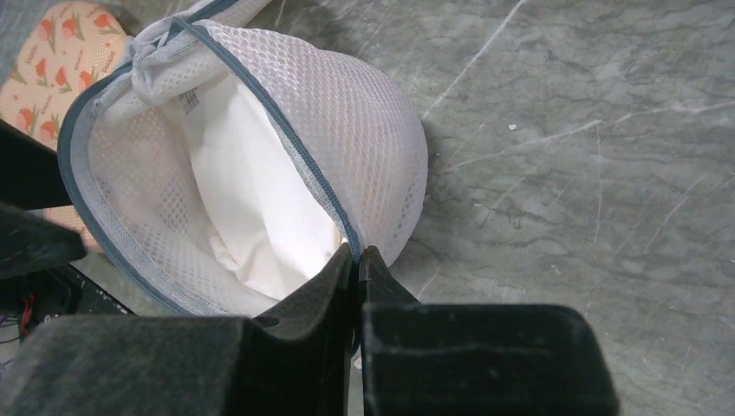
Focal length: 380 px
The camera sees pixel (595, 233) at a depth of 20.5 cm.
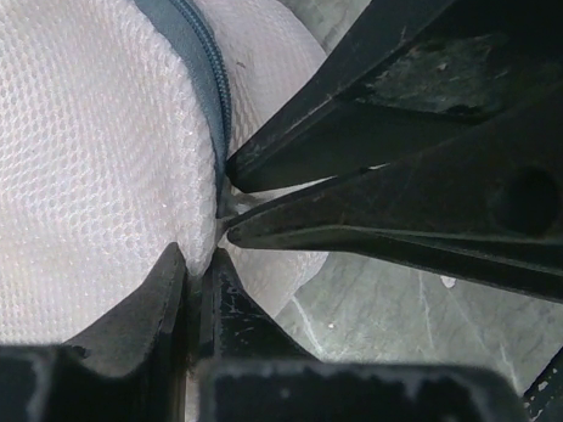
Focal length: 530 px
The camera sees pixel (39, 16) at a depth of 15.1 cm.
